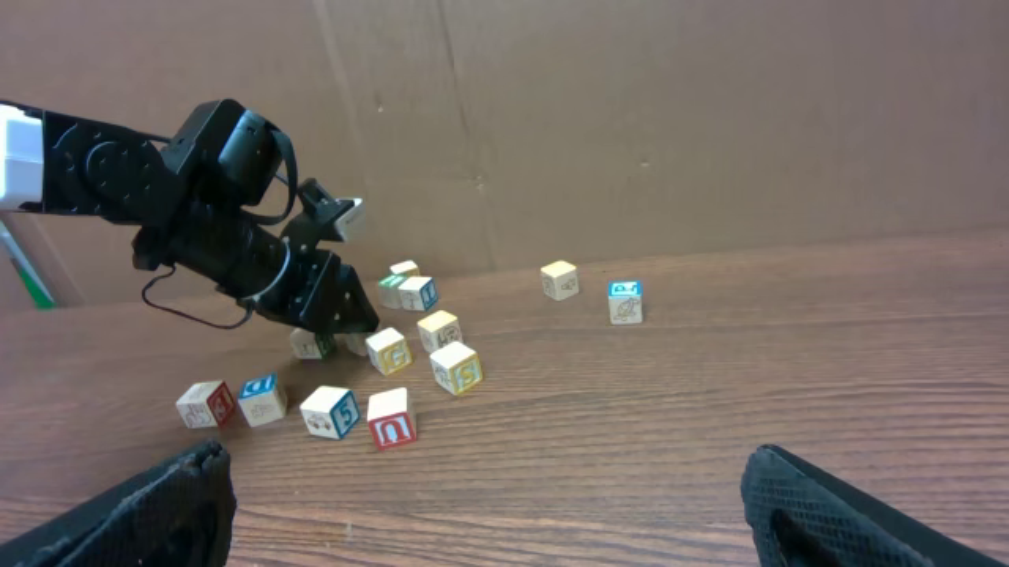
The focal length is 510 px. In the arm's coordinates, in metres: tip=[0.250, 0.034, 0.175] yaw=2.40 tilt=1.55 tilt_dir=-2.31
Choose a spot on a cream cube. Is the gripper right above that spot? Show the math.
Cream cube: pixel (453, 359)
Spot straight below the gripper: below the picture
Error right in the picture ≈ -0.070 m
Error up in the picture ≈ 0.287 m
Picture right, in the arm's axes = (cos(yaw), sin(yaw)) = (cos(2.40), sin(2.40)) = (-0.737, 0.675)
Picture up, in the arm's axes = (-sin(yaw), cos(yaw)) = (-0.675, -0.737)
Move = error right · picture right + error up · picture up = -0.070 · (-0.737, 0.675) + 0.287 · (-0.675, -0.737) = (-0.142, -0.259) m
Target = tip + move = (0.250, 0.034) + (-0.142, -0.259) = (0.108, -0.225) m
Distance to move = √((-0.142)² + (-0.259)²) = 0.295 m
Lined up (within 0.02 m)? 0.295 ≥ 0.02, so no
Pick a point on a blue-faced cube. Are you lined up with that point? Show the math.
Blue-faced cube: pixel (625, 290)
Spot straight below the gripper: below the picture
Error right in the picture ≈ 0.088 m
Error up in the picture ≈ 0.360 m
Picture right, in the arm's axes = (cos(yaw), sin(yaw)) = (cos(2.40), sin(2.40)) = (-0.737, 0.675)
Picture up, in the arm's axes = (-sin(yaw), cos(yaw)) = (-0.675, -0.737)
Move = error right · picture right + error up · picture up = 0.088 · (-0.737, 0.675) + 0.360 · (-0.675, -0.737) = (-0.308, -0.206) m
Target = tip + move = (0.250, 0.034) + (-0.308, -0.206) = (-0.058, -0.172) m
Distance to move = √((-0.308)² + (-0.206)²) = 0.371 m
Lined up (within 0.02 m)? 0.371 ≥ 0.02, so no
